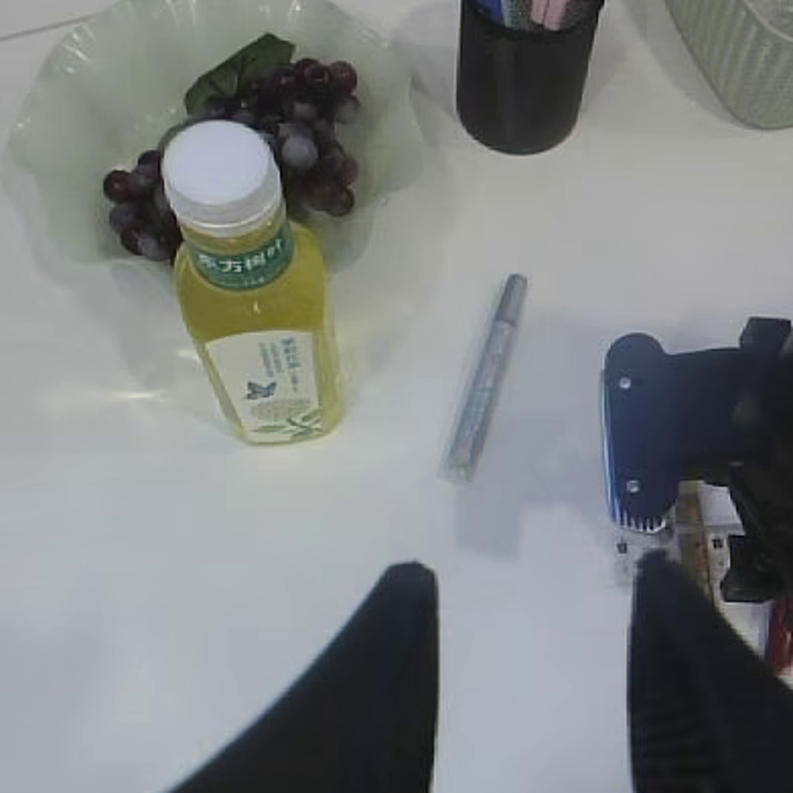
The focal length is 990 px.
Question: fingertips to the bottle, forward component along the tool axis only?
A. 13.9 centimetres
B. 6.7 centimetres
C. 3.2 centimetres
D. 28.7 centimetres
Answer: D

Question: Sideways move to line up with the silver glue stick, please.
A. right by 2.5 centimetres
B. left by 2.5 centimetres
Answer: B

Question: Measure the sideways offset of the bottle from the jaws.
A. right by 11.1 centimetres
B. left by 11.1 centimetres
Answer: B

